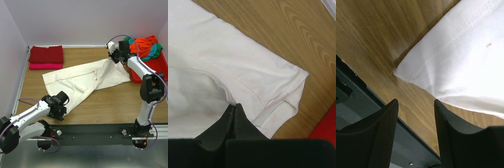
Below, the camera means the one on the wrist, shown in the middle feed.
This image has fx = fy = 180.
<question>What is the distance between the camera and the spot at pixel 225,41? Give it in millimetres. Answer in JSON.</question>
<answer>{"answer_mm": 258}</answer>
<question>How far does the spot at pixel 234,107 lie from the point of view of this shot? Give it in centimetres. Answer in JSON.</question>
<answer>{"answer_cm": 13.5}</answer>
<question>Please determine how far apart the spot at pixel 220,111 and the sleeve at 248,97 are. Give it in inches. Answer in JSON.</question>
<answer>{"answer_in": 1.8}</answer>
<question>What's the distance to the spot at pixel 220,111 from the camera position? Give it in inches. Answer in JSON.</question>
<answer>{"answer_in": 9.5}</answer>
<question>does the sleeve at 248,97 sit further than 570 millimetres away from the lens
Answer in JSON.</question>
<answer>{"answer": false}</answer>
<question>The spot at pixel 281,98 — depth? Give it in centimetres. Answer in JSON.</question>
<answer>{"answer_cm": 27.9}</answer>
